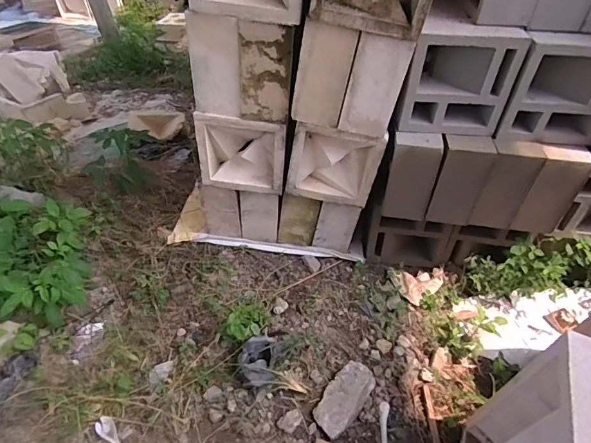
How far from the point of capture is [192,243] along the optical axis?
1099 millimetres

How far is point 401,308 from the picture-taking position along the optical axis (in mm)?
988

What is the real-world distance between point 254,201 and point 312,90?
1.124ft

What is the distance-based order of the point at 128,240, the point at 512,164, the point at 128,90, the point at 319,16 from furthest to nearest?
the point at 128,90 > the point at 128,240 > the point at 512,164 > the point at 319,16

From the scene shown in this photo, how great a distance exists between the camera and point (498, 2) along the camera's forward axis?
2.238 feet

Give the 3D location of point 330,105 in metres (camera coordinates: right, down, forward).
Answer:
(0.070, -0.234, 0.785)

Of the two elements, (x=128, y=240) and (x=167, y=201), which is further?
(x=167, y=201)

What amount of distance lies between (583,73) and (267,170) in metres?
0.661

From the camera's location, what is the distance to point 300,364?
900 mm

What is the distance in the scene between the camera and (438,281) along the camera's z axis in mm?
1012

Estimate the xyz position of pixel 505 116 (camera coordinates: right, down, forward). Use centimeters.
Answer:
(41.8, -21.0, 76.7)

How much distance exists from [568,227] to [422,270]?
0.352m

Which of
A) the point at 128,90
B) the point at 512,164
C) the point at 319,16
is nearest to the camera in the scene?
the point at 319,16

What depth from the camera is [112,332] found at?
97.0 centimetres

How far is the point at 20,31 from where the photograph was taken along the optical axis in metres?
2.027

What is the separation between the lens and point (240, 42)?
71.7 centimetres

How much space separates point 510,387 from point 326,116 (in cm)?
59.8

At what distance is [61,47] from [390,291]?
7.083 ft

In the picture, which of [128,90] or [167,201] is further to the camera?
[128,90]

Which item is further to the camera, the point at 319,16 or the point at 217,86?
the point at 217,86

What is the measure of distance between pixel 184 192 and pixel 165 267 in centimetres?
28.4

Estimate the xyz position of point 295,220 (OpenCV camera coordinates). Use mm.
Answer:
(1, -3, 1042)

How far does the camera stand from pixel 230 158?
3.090 feet
